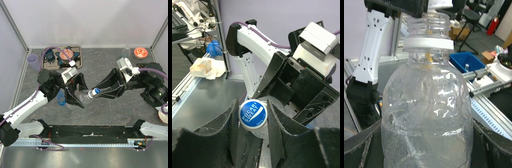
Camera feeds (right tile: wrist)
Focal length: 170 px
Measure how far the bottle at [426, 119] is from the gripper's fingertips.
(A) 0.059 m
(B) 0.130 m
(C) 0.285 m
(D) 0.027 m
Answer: (A)
